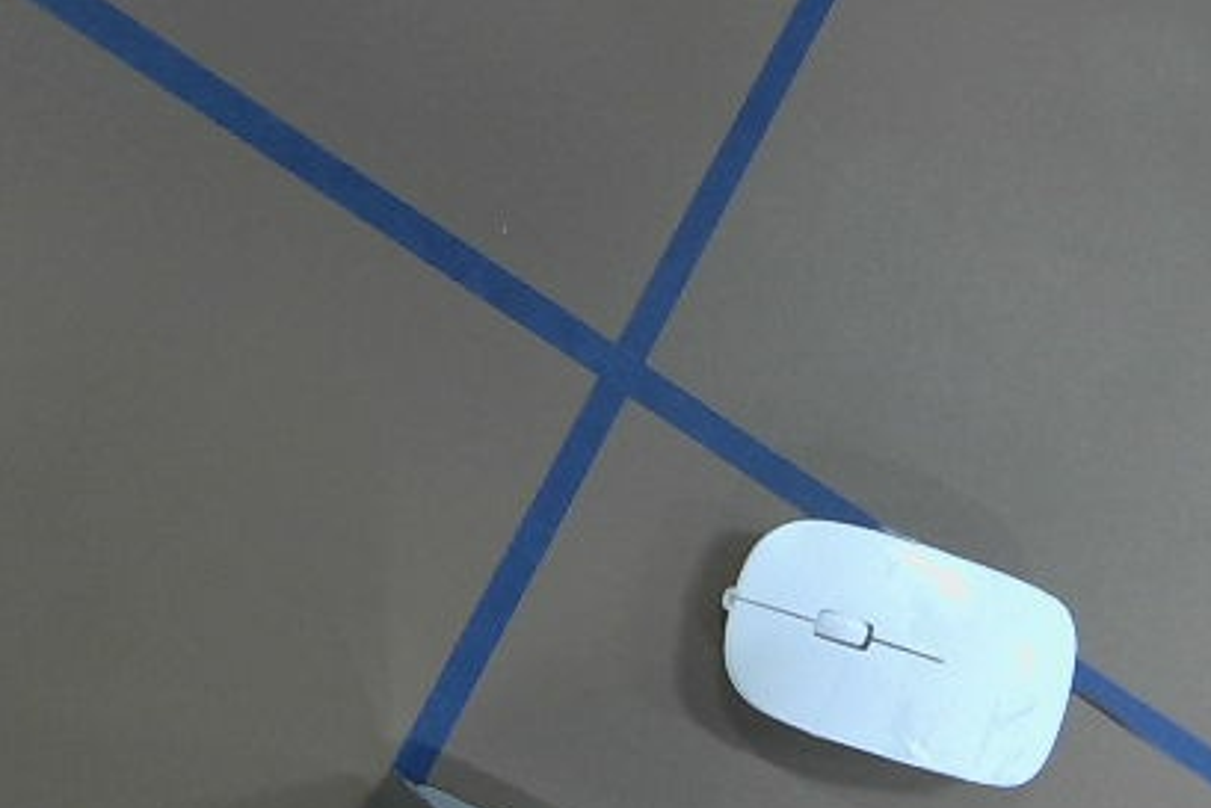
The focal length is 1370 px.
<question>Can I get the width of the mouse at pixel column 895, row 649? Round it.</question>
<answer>Roughly 6 cm.</answer>
